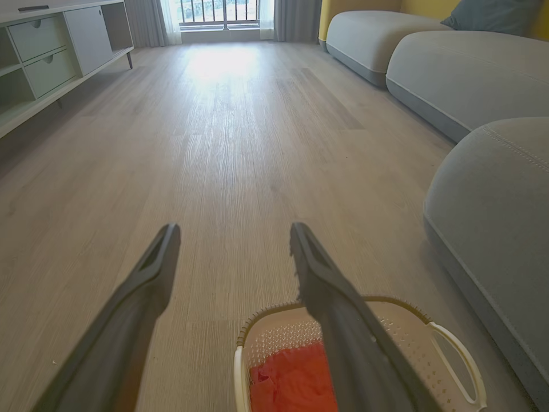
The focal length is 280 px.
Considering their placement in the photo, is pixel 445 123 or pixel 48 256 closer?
pixel 48 256

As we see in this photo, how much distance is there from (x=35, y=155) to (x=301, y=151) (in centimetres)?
110.3

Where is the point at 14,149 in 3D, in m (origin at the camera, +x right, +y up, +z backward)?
(-1.140, 0.247, -1.084)

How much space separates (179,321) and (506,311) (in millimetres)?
572

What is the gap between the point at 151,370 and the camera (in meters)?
0.485

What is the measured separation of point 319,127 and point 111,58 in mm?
1446

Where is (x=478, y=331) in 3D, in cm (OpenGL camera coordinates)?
(40.1, -24.6, -58.6)

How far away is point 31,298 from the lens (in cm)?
57.4

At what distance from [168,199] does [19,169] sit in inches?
26.63

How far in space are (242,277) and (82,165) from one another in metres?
0.814

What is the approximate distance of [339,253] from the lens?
0.718m

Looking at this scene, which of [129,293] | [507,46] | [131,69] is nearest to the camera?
[129,293]

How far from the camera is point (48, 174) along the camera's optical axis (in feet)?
3.102

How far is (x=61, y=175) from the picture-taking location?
3.089 ft

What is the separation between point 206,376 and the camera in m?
0.485

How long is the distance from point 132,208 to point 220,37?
9.358 ft

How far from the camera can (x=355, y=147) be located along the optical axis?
1.145 metres

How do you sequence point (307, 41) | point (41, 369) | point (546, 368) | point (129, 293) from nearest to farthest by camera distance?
point (129, 293)
point (546, 368)
point (41, 369)
point (307, 41)

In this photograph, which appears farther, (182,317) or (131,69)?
(131,69)

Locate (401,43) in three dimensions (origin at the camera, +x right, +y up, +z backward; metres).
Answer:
(0.624, 0.802, -1.411)

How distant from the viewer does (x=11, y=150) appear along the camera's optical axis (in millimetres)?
1075

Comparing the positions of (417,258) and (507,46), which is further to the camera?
(507,46)

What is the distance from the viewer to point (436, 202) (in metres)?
0.636
